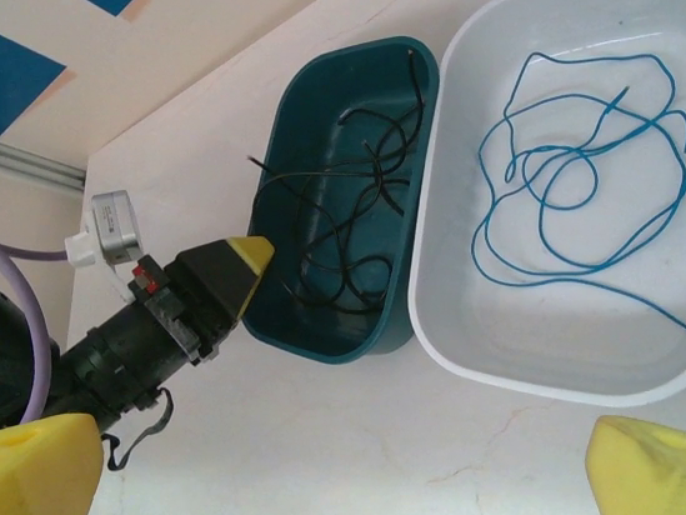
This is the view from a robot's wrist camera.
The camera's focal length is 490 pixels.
Of the pair pixel (x=656, y=349) and pixel (x=372, y=221), the one farther out is pixel (x=372, y=221).
The segment joining pixel (x=656, y=349) and pixel (x=294, y=59) has a length of 44 cm.
In this photo, of pixel (x=118, y=320) and pixel (x=160, y=244), the more distant one is pixel (x=160, y=244).
In this image, the depth of pixel (x=33, y=395) is roughly 25 cm.
The estimated depth of pixel (x=294, y=59) from the camera is 54 cm.
Measured in 3D, the distance from pixel (x=118, y=320) to pixel (x=666, y=244) is 33 cm.
By my estimate, pixel (x=666, y=244) is 28 cm from the camera.
